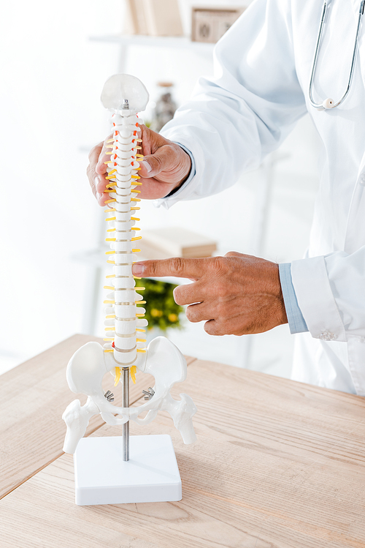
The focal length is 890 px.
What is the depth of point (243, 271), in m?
1.025
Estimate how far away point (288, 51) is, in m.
1.342
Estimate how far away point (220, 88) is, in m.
1.370
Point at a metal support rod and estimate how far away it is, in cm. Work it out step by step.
Position in the image: (125, 405)
Edges: (125, 367), (125, 459)
Span in the image = 459 - 367 = 92 px
Physical span ≈ 10.5 cm
Depth = focal length × physical span / span in the image = 890 × 10.5 / 92 = 101.6 cm
